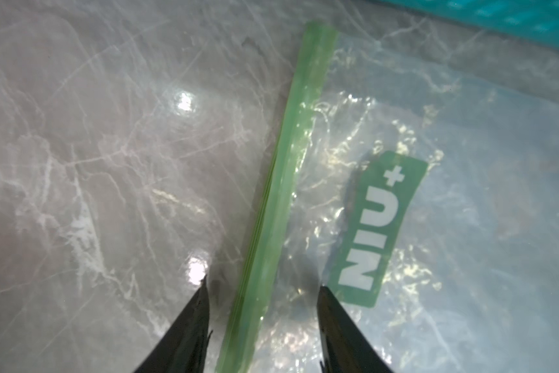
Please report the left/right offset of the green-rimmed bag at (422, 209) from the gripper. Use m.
right: 0.070 metres
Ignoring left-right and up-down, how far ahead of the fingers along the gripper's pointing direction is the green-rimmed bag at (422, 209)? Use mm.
approximately 18 millimetres
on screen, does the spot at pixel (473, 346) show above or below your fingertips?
below
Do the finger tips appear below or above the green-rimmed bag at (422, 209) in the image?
below
